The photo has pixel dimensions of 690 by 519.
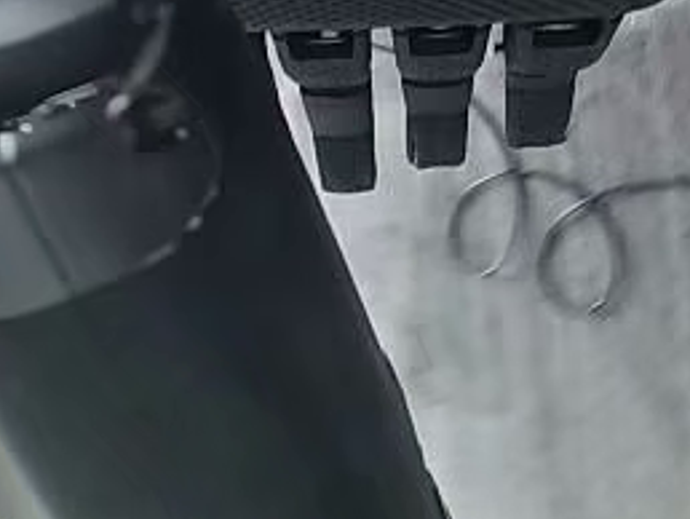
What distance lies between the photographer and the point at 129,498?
0.08 meters

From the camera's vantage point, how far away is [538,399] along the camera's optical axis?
0.89 metres

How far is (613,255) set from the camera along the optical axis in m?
0.81

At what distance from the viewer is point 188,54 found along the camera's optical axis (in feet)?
0.22

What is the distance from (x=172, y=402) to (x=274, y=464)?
0.042 ft

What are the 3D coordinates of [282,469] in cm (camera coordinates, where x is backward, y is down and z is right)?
(-8.2, 2.1, -0.6)

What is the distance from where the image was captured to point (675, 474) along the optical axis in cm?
79.8

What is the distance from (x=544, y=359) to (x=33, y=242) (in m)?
0.86

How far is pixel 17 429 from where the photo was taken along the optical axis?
77 millimetres

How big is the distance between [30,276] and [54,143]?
0.48 inches

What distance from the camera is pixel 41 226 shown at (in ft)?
0.22

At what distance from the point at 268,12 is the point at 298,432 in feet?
0.14

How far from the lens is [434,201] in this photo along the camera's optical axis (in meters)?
0.94

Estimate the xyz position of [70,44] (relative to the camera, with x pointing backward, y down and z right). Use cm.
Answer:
(-6.5, -1.8, -2.3)

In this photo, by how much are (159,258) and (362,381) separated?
2.8 centimetres

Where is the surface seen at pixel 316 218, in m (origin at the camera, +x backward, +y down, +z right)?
(-0.084, -0.004, -0.003)

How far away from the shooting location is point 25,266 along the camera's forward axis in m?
0.07

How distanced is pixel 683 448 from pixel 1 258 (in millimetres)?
821
